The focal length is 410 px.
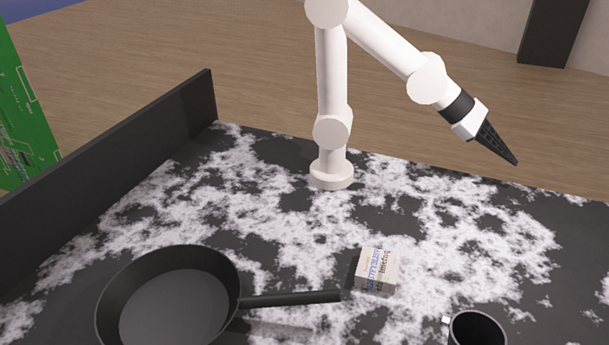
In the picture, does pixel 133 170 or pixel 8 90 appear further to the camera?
pixel 8 90

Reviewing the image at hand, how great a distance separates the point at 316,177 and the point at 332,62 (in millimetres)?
281

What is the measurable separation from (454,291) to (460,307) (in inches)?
1.38

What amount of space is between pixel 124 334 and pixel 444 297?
555 millimetres

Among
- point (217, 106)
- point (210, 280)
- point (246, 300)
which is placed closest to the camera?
point (246, 300)

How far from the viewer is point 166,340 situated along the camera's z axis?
67.0 cm

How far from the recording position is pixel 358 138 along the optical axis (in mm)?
2422

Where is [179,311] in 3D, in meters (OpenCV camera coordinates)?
(-0.218, 0.242, 0.714)

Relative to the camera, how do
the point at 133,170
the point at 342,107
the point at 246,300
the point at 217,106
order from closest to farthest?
the point at 246,300 < the point at 342,107 < the point at 133,170 < the point at 217,106

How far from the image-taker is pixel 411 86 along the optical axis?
2.781ft

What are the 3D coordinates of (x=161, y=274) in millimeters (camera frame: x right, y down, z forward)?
(-273, 195, 779)

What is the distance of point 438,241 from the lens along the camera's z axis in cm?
84.6

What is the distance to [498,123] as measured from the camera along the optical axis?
100.22 inches

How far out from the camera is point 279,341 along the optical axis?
67.0 centimetres

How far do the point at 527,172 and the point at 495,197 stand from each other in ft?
4.513

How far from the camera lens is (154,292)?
0.746 metres

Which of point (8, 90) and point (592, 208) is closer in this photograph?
point (592, 208)

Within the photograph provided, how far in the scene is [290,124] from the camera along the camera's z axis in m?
2.562

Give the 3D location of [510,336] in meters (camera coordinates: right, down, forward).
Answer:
(0.338, 0.269, 0.672)

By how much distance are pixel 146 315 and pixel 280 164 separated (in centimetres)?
50.2

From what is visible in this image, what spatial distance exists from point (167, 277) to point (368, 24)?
61.1 cm

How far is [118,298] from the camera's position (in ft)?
2.360

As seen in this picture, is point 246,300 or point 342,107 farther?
point 342,107
